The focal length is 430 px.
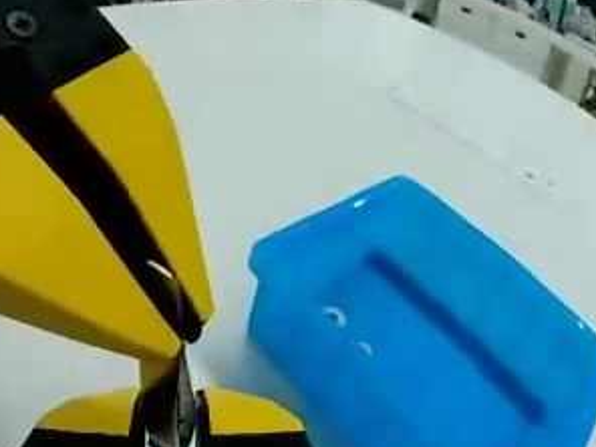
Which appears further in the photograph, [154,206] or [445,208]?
[445,208]

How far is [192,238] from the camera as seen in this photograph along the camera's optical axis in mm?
67

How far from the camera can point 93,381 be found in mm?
162

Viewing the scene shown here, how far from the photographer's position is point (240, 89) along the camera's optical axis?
42.5 cm

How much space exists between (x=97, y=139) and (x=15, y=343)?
16.3 centimetres

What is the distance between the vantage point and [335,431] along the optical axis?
174mm

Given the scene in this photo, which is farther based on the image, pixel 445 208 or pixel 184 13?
pixel 184 13

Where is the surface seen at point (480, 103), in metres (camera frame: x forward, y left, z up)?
(0.566, -0.276, 0.160)

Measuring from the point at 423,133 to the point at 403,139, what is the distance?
4.1 centimetres

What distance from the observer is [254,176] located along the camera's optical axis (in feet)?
1.02

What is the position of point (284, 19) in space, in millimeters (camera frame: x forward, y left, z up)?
(713, 7, 366)

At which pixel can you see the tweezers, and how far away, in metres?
(166,403), 0.083 metres

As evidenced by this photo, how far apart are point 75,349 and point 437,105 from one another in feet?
1.61

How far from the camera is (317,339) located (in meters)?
0.16

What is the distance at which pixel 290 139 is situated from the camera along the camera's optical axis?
36.1 centimetres

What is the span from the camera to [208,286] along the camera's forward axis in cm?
6.9

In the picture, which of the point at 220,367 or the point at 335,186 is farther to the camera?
the point at 335,186

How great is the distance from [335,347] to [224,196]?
156mm
